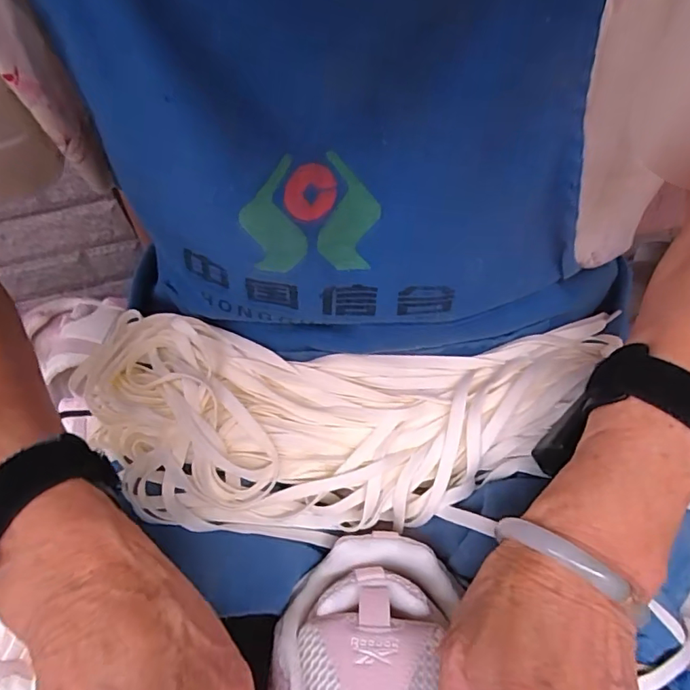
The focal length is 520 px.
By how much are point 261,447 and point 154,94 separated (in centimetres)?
18.6

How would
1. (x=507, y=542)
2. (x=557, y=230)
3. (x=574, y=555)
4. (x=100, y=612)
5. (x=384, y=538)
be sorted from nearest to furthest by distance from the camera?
1. (x=100, y=612)
2. (x=574, y=555)
3. (x=507, y=542)
4. (x=557, y=230)
5. (x=384, y=538)

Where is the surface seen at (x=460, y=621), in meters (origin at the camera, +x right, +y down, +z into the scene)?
(0.048, 0.114, 0.214)

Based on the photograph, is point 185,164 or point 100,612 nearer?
point 100,612

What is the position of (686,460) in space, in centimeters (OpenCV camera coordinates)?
(14.2, 4.8, 21.4)

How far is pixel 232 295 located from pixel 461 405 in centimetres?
14.7

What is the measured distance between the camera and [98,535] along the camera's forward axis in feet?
0.620

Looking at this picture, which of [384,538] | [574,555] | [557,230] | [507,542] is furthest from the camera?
[384,538]

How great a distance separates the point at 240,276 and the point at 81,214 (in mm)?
460

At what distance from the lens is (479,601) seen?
21.3 cm

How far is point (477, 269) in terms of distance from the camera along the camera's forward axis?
265 mm

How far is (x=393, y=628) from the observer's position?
0.248 metres

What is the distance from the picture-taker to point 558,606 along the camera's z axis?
7.80 inches

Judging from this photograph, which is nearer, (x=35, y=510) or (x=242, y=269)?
(x=35, y=510)

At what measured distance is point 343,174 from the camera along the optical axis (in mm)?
230

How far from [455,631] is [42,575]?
0.158 metres

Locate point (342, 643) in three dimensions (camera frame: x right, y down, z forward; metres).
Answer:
(-0.001, 0.140, 0.242)

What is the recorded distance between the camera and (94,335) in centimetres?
52.4

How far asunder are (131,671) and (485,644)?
126 millimetres

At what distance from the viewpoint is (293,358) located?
320 millimetres

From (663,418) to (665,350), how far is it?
0.035 meters

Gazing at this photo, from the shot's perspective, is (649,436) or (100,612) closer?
(100,612)

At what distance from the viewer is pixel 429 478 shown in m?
0.302
